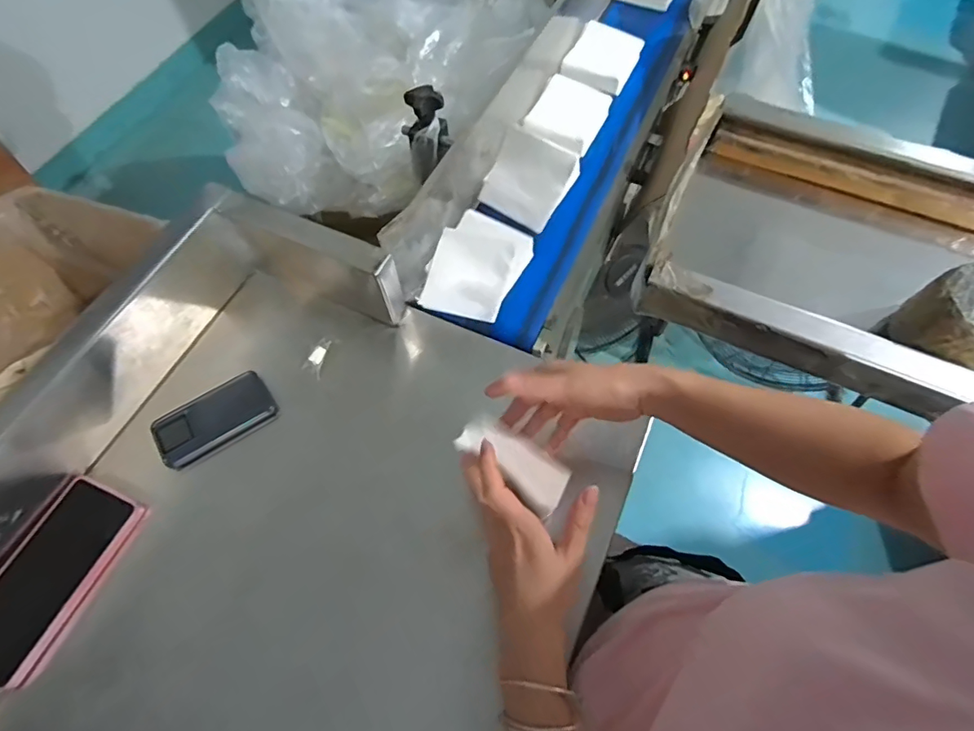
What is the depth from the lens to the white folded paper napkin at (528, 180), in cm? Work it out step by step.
Edge pixels: (551, 141), (511, 220)
True size across the line of sight ≈ 10.6 cm
Size in the image = √((551 - 511)² + (220 - 141)²) = 89 px
Focal length ≈ 490 px
Distance = focal length × true size / size in the image = 490 × 10.6 / 89 = 58.4 cm
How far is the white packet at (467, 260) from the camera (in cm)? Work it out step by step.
Edge pixels: (493, 218), (450, 314)
True size across the line of sight ≈ 12.1 cm
Size in the image = √((493 - 450)² + (314 - 218)²) = 105 px
Distance = focal length × true size / size in the image = 490 × 12.1 / 105 = 56.5 cm
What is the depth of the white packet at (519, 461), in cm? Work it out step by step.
Edge pixels: (466, 424), (560, 502)
True size across the line of sight ≈ 10.1 cm
Size in the image = √((560 - 466)² + (502 - 424)²) = 122 px
Distance = focal length × true size / size in the image = 490 × 10.1 / 122 = 40.6 cm
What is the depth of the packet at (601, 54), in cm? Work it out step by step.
Edge pixels: (574, 44), (633, 69)
True size across the line of sight ≈ 9.6 cm
Size in the image = √((633 - 574)² + (69 - 44)²) = 64 px
Distance = focal length × true size / size in the image = 490 × 9.6 / 64 = 73.5 cm
